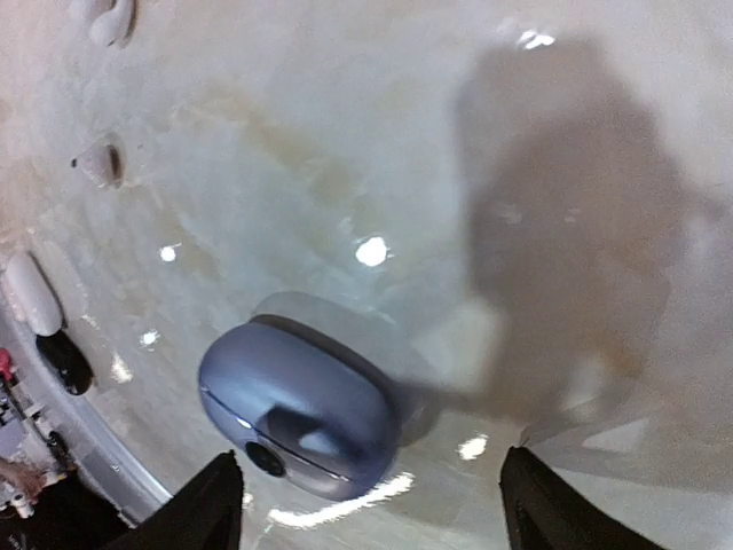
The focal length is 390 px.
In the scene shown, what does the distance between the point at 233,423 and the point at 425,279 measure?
0.221 feet

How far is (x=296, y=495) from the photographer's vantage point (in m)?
0.17

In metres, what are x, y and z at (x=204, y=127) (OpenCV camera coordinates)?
(-0.047, -0.041, 0.100)

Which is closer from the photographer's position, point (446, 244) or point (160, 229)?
point (446, 244)

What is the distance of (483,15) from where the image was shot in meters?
0.06

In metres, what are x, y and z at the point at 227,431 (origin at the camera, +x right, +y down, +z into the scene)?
(-0.042, 0.048, 0.106)

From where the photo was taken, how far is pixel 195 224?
11.6 cm

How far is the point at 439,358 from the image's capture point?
0.10m

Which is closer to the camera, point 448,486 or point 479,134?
point 479,134

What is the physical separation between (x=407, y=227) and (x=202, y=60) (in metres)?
0.07

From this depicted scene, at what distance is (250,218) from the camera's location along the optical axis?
10.5 cm

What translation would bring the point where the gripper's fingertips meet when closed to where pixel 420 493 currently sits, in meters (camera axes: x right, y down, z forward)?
(0.018, 0.027, 0.032)

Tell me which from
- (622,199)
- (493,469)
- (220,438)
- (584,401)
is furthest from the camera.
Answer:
(220,438)

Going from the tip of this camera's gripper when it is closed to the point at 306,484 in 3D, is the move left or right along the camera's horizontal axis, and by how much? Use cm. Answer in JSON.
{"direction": "left", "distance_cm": 1.9}

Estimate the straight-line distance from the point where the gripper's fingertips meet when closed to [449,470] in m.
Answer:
0.03

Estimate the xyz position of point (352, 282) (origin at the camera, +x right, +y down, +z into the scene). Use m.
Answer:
(-0.004, 0.002, 0.100)

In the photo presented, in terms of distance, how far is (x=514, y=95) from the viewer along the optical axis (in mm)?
66

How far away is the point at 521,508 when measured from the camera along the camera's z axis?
7.9cm

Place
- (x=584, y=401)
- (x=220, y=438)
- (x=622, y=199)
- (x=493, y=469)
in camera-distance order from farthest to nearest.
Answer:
(x=220, y=438)
(x=493, y=469)
(x=584, y=401)
(x=622, y=199)

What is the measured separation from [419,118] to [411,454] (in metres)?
0.10

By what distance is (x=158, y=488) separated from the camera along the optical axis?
0.946 ft

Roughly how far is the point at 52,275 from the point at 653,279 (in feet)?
0.99

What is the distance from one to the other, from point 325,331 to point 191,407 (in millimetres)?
109

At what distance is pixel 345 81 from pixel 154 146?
0.241 feet

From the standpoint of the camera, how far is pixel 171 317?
5.72 inches

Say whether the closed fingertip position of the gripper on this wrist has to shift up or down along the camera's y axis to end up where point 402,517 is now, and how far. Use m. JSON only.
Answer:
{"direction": "down", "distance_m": 0.046}

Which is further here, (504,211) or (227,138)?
(227,138)
